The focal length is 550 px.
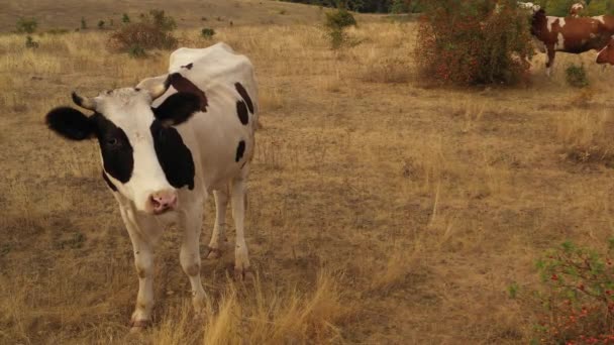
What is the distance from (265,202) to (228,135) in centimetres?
206

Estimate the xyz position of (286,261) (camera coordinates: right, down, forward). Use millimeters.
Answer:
(-185, 799, 4906)

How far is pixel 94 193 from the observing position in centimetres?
641

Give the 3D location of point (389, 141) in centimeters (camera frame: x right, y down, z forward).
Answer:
(121, -45, 805)

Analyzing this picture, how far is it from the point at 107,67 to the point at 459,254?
39.9ft

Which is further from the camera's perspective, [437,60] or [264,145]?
[437,60]

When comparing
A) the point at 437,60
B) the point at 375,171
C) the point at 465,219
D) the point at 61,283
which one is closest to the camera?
the point at 61,283

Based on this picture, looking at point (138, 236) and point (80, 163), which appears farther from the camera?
point (80, 163)

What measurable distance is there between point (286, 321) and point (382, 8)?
2396 inches

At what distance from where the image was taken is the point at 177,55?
204 inches

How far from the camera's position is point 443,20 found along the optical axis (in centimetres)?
1163

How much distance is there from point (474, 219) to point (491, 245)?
0.59 meters

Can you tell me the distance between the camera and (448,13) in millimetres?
11625

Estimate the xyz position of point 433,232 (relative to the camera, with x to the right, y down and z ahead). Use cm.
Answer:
(124, 59, 539)

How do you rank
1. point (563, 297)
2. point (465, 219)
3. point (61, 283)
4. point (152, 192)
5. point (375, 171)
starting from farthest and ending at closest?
1. point (375, 171)
2. point (465, 219)
3. point (61, 283)
4. point (563, 297)
5. point (152, 192)

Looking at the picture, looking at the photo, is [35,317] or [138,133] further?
[35,317]

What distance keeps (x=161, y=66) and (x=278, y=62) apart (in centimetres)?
328

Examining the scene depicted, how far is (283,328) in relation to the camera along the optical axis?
3.61m

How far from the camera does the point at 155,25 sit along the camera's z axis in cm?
1888

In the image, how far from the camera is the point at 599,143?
25.2ft

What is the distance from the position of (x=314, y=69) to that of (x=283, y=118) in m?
4.79

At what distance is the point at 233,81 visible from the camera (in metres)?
4.78

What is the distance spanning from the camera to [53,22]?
119ft
